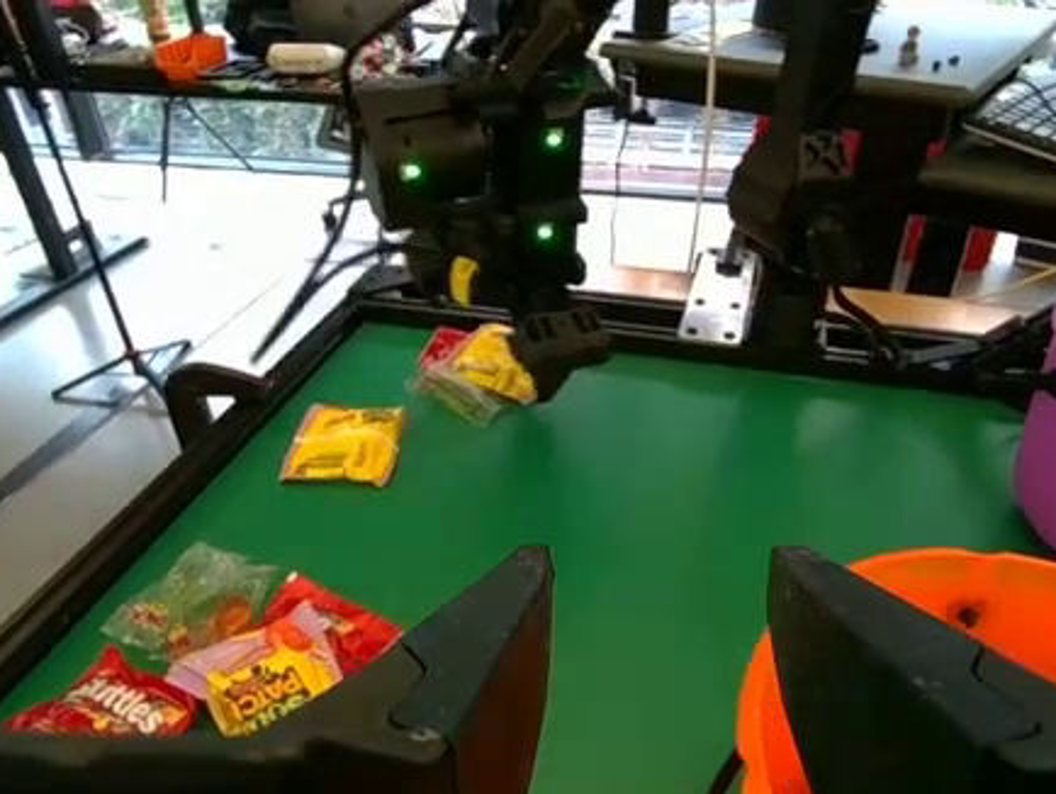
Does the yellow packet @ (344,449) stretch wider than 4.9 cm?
Yes
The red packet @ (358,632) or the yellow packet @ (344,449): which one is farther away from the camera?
yellow packet
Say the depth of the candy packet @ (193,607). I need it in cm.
41.5
